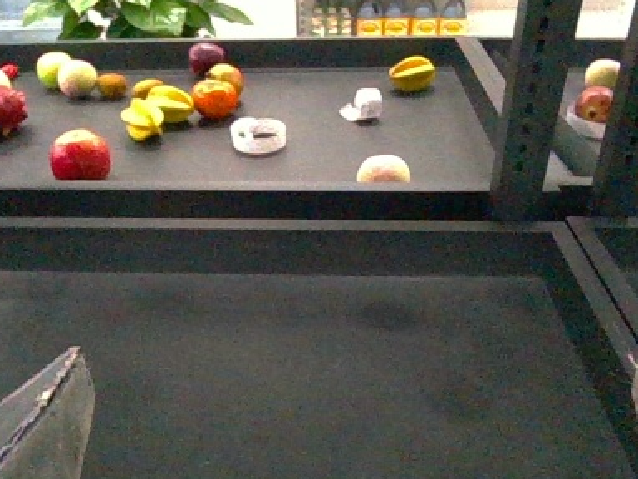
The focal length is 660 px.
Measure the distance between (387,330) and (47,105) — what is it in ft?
3.488

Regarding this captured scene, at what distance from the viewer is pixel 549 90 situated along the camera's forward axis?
0.799m

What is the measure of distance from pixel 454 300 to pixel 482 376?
0.133 meters

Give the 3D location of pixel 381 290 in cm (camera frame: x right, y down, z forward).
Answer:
(8.0, 6.5, 86.7)

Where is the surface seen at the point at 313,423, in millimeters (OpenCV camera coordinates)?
(-6, 187, 683)

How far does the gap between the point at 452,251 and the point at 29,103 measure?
1093mm

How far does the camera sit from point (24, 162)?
4.011 feet

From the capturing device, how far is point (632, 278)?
0.894 m

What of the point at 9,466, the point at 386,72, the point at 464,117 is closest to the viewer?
the point at 9,466

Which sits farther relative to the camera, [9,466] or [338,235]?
[338,235]

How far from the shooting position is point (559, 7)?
73.8cm

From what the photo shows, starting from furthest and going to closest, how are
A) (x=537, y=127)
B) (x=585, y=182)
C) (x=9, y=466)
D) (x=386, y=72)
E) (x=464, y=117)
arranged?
(x=386, y=72) → (x=464, y=117) → (x=585, y=182) → (x=537, y=127) → (x=9, y=466)

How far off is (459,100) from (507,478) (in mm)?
1028

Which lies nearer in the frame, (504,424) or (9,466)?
(9,466)

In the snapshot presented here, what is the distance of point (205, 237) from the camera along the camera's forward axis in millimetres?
880

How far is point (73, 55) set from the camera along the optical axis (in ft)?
5.787

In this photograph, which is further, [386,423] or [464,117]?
[464,117]

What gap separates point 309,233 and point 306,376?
8.24 inches

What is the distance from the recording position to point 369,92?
141.5 cm

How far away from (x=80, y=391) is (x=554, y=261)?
827 mm

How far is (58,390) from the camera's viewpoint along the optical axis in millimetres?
84

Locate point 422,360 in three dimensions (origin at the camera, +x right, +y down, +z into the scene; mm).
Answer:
(117, 136, 759)

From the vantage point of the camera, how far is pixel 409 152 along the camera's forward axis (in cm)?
125.7
